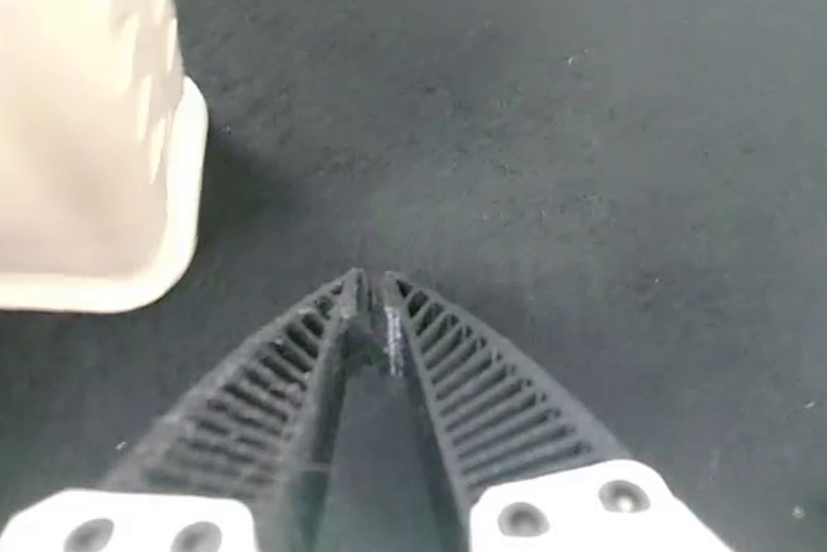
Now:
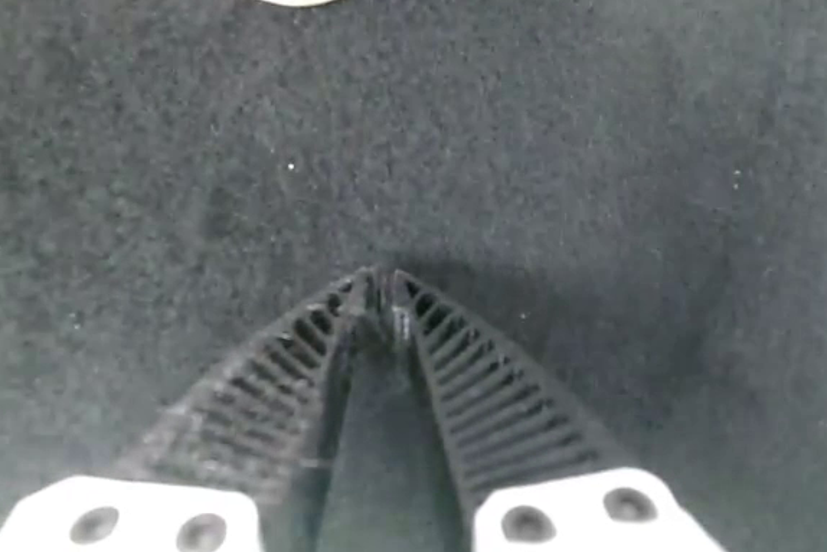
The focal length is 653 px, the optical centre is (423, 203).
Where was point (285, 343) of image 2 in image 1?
on the gripper
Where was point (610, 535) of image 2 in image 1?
on the gripper
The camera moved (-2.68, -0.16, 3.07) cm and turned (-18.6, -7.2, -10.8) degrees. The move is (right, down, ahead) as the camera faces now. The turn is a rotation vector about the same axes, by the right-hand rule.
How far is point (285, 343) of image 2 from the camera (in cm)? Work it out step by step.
Same point in image 1: it moves with the camera, so can't triangulate
Depth ~ 10.2 cm
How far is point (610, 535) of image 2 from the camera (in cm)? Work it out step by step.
Same point in image 1: it moves with the camera, so can't triangulate
Depth ~ 7.1 cm
